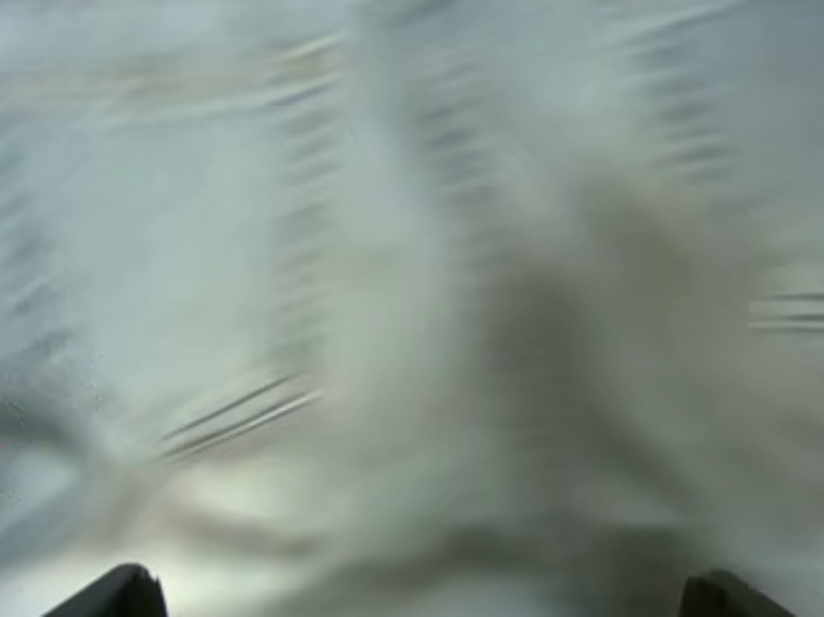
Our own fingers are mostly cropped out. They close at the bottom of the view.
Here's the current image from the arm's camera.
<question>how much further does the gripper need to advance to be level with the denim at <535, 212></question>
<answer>16.7 centimeters</answer>
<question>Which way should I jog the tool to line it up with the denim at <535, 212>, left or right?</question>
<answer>right</answer>
